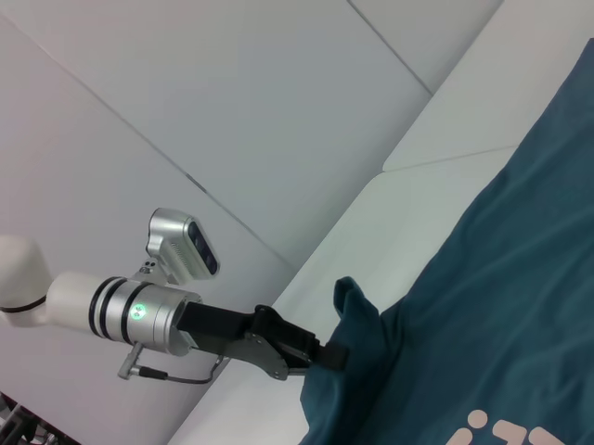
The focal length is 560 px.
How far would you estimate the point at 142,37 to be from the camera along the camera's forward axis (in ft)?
2.758

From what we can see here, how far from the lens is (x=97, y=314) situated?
1.715 feet

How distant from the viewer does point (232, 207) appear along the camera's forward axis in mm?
908

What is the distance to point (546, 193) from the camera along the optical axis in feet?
1.676

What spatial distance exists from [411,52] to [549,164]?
1.695 ft

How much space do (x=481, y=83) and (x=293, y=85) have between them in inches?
11.50

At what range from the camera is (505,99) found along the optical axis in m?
0.745

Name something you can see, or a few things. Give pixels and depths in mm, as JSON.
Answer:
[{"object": "shirt", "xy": [501, 314], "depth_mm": 441}]

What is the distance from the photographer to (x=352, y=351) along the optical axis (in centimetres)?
48.6

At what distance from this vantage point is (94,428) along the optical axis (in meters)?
0.809

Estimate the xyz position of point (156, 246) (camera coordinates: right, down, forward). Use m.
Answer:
(-0.149, 0.022, 0.577)

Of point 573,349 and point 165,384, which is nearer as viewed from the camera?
point 573,349

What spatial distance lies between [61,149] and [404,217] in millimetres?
496

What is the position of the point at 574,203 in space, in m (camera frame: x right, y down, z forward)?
(0.226, -0.018, 0.470)

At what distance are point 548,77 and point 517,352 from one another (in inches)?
16.81

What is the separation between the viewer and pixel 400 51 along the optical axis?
0.983 m

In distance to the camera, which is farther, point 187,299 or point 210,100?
point 210,100

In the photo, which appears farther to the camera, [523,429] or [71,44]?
[71,44]
